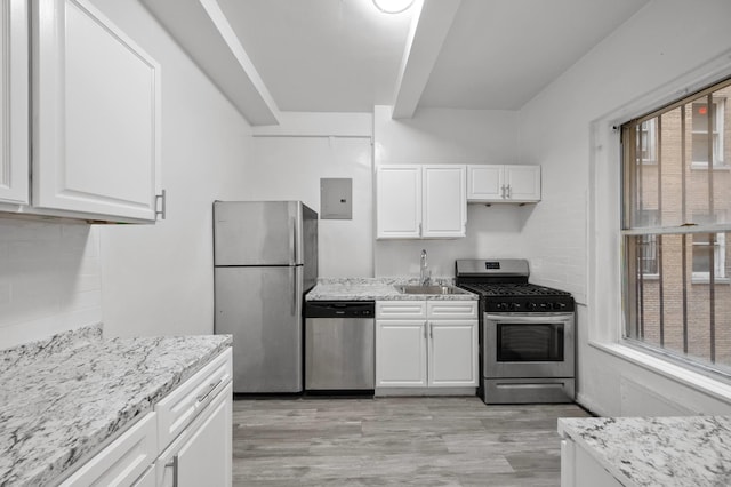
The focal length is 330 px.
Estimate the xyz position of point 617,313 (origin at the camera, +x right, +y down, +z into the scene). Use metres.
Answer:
(1.93, 0.54, 2.50)

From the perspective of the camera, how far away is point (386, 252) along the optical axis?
11.7 feet

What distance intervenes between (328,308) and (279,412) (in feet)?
2.97

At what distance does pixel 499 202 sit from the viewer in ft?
11.3

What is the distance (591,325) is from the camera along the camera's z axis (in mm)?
2553

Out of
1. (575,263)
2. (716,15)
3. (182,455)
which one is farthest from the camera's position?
(575,263)

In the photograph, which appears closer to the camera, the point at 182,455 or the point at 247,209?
the point at 182,455

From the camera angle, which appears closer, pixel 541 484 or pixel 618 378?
pixel 541 484

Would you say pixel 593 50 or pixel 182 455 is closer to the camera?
pixel 182 455

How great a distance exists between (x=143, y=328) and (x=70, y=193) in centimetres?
108

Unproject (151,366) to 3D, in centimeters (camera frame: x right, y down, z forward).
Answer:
(-77, 44, 117)

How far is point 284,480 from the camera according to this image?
1866mm

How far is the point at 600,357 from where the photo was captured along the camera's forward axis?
2482 millimetres

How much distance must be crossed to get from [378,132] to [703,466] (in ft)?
11.0

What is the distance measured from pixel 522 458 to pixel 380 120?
3176 mm

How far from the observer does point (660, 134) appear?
7.07 feet

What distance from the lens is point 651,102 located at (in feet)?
6.87

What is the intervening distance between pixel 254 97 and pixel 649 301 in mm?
3545

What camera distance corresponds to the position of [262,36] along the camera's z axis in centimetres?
232

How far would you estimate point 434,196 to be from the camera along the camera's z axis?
3250 millimetres

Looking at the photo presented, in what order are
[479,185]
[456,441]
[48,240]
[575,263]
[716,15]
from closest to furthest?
[48,240]
[716,15]
[456,441]
[575,263]
[479,185]

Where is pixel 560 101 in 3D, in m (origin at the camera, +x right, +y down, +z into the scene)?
(1.73, -1.26, 2.89)

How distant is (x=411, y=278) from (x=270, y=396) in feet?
5.86
